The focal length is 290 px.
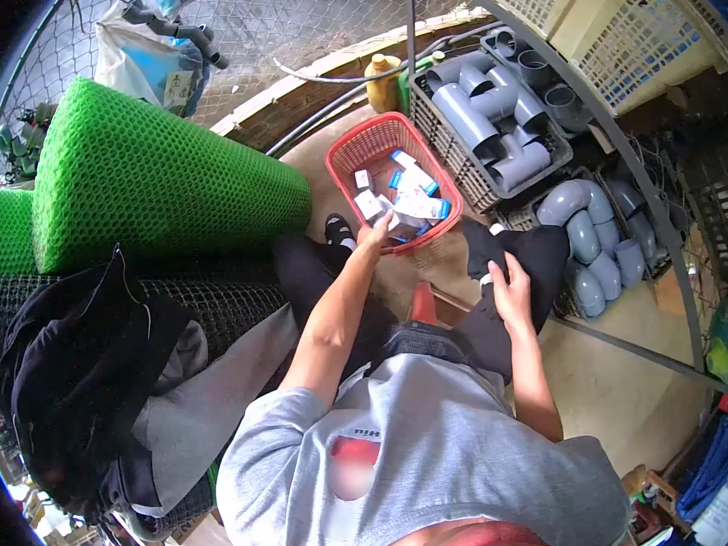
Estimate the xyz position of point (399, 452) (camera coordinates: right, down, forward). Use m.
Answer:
(0.028, 0.160, 0.217)

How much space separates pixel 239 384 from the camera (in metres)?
0.419

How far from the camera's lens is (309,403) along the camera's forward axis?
0.953 feet

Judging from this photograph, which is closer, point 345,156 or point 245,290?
point 245,290

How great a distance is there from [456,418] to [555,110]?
2.814ft

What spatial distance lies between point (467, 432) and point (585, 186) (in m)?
0.850

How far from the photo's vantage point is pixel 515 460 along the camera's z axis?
199 millimetres

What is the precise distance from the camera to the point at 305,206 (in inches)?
42.24

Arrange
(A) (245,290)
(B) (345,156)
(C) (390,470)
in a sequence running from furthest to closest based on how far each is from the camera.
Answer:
1. (B) (345,156)
2. (A) (245,290)
3. (C) (390,470)

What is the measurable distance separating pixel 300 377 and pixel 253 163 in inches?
27.74

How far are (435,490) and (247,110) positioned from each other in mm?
1308

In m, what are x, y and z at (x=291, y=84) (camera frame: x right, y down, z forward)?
(-0.317, -0.769, 0.956)

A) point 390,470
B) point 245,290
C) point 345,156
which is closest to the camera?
point 390,470

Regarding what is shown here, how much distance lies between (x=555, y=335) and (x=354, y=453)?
127.4 cm

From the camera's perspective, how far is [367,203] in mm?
924

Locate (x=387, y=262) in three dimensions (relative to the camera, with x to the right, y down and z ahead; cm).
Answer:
(9.6, -4.5, 119.4)

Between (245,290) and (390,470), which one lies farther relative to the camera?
(245,290)

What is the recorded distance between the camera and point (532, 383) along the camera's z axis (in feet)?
1.252

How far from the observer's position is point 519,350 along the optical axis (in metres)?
0.414

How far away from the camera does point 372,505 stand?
16.1 cm

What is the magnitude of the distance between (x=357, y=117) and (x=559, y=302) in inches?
44.29

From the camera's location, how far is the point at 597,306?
2.265 ft
